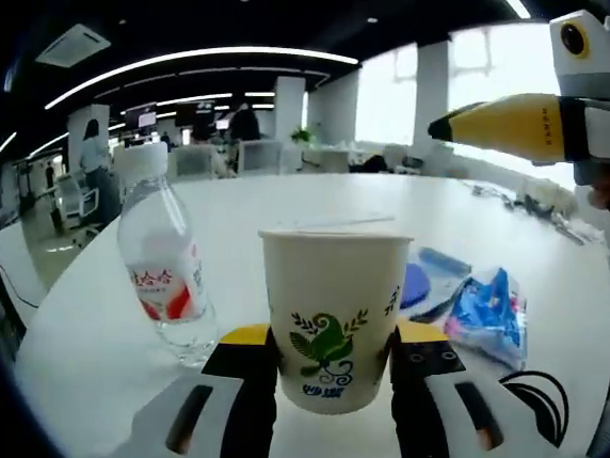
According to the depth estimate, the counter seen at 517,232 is 0.44 m from the camera.
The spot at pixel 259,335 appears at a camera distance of 0.09 m.
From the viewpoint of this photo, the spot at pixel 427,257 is 0.30 m away.
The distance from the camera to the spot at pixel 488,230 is 0.45 m.
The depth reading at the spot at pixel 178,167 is 1.96 m.
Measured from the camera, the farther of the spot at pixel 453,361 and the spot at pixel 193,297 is the spot at pixel 193,297.
